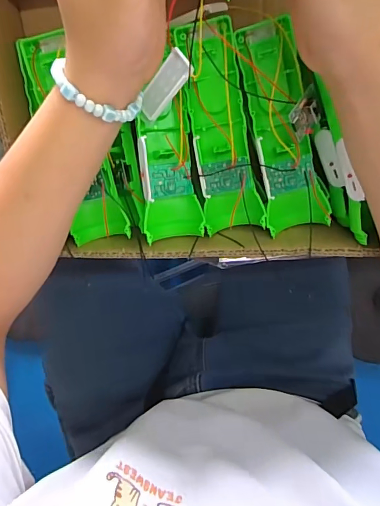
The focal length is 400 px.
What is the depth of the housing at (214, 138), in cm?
31.3
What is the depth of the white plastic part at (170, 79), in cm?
29.2
